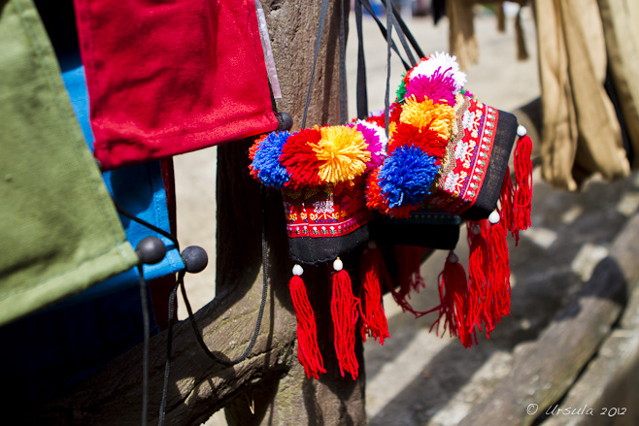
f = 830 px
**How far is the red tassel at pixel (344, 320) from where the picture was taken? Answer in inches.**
About 23.1 in from the camera.

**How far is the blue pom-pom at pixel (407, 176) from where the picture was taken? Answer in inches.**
About 20.6 in from the camera.

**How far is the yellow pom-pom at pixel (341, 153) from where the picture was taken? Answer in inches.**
About 20.6 in from the camera.

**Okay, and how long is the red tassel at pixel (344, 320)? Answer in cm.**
I make the red tassel at pixel (344, 320) about 8.6 cm.

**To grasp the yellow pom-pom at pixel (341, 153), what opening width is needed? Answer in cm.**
That'd be about 3.5 cm.

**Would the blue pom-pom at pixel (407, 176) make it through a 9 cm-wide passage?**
yes

